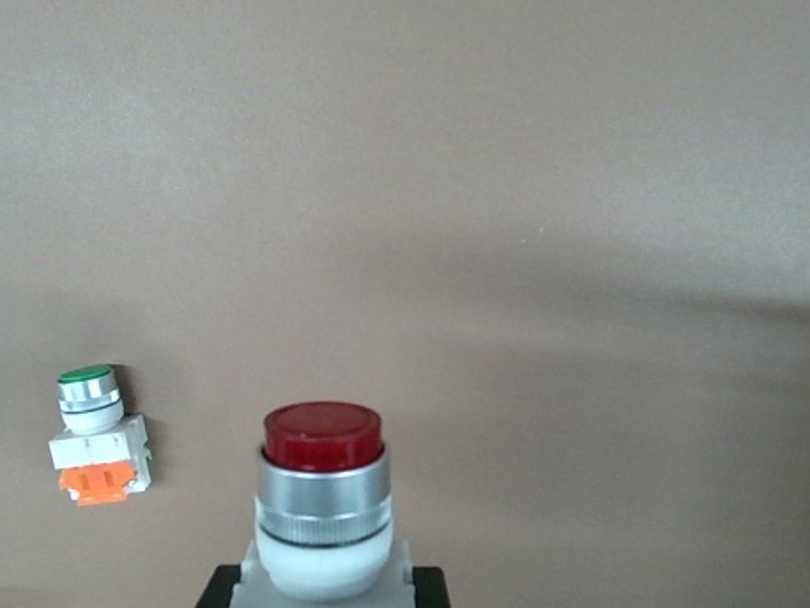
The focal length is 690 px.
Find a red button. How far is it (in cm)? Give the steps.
Pixel: (322, 433)
Endpoints: (266, 436), (381, 436)
Size in pixels = 381 − 266 = 115 px
Actual size ≈ 2.2 cm
Depth = focal length × actual size ÷ size in pixels = 690 × 2.2 ÷ 115 = 13.2 cm
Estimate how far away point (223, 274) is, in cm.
33.1
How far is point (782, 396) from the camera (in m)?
0.353
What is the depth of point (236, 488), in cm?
35.7
